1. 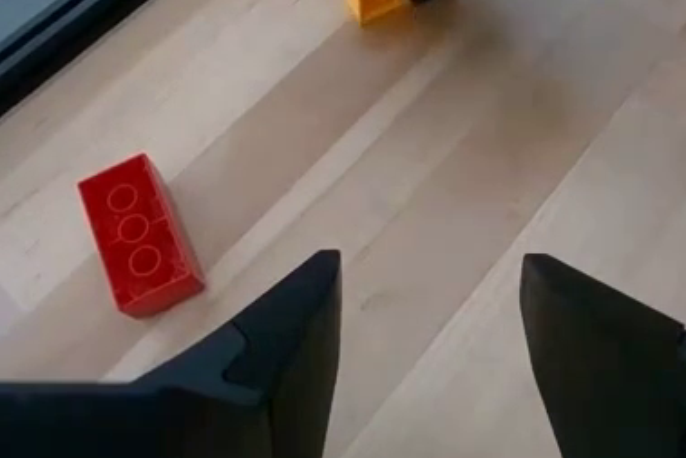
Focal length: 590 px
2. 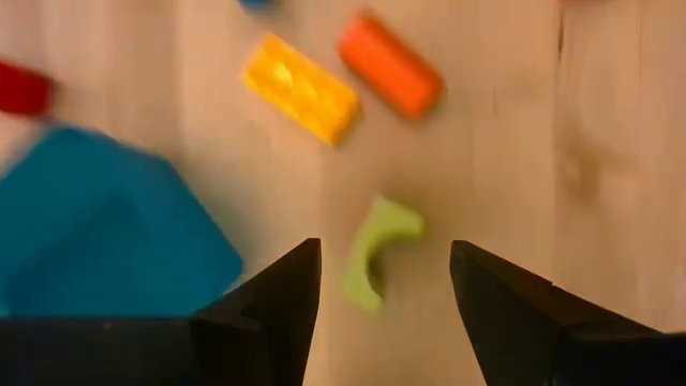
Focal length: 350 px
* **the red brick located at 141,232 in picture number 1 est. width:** 1.4 inches
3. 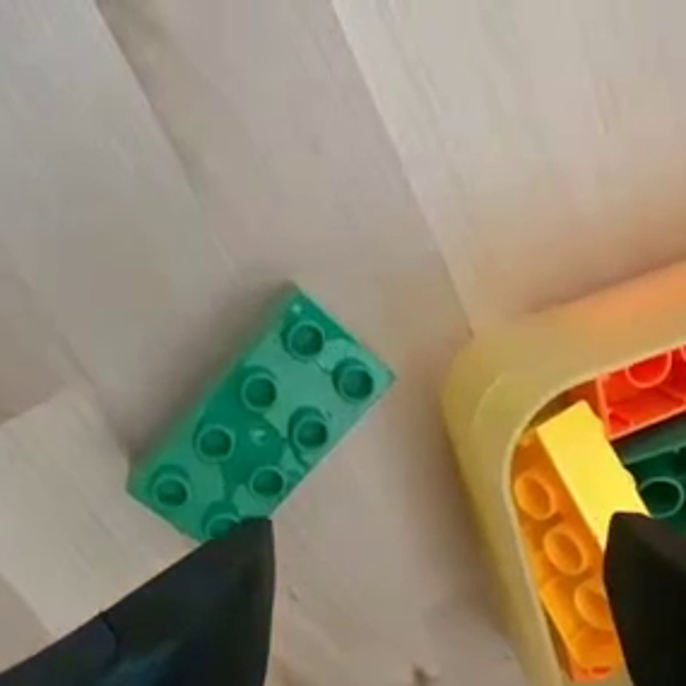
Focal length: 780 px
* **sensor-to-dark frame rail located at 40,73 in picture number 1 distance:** 12.1 inches
